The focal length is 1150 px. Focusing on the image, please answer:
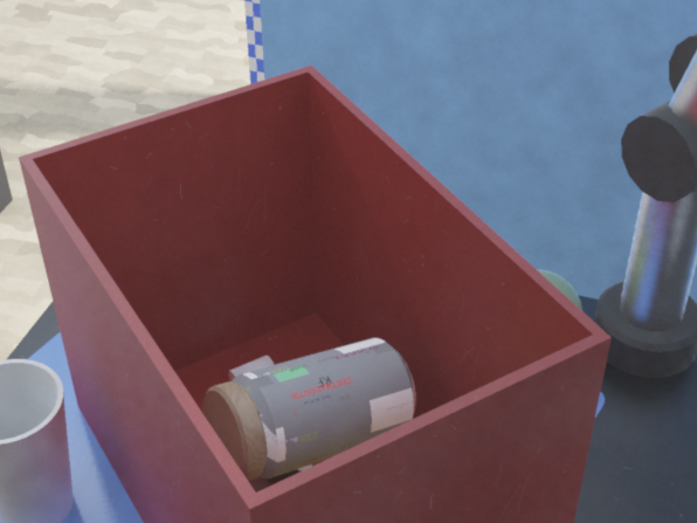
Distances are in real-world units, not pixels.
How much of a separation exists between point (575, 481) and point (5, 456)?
0.33 meters

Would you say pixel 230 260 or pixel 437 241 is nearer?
pixel 437 241

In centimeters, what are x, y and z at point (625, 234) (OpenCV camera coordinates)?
(30.3, -3.0, 126.0)

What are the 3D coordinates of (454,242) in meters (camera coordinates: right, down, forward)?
(0.061, -0.011, 0.661)

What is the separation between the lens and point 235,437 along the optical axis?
658mm

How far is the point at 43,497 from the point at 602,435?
379 millimetres

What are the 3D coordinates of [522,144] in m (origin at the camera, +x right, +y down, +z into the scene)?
(0.186, -0.125, 1.231)

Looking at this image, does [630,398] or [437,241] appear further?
[630,398]

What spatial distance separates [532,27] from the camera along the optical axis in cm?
114.1

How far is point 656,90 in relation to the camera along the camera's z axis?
1.14m

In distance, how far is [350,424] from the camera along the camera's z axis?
0.68 metres

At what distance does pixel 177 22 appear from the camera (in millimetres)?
2814

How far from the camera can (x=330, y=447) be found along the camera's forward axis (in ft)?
2.24

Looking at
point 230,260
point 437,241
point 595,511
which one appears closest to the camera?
point 437,241

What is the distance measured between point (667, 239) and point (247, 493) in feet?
1.31

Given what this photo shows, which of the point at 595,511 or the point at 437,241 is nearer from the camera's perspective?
the point at 437,241

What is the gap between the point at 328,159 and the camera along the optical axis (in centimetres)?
77.6

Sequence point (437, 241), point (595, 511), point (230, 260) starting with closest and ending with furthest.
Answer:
point (437, 241)
point (595, 511)
point (230, 260)

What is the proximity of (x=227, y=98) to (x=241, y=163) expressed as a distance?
0.05m

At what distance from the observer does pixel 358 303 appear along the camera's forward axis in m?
0.82

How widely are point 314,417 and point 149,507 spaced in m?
0.13

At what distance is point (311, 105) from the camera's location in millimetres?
769

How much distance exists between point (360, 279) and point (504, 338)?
0.17 meters
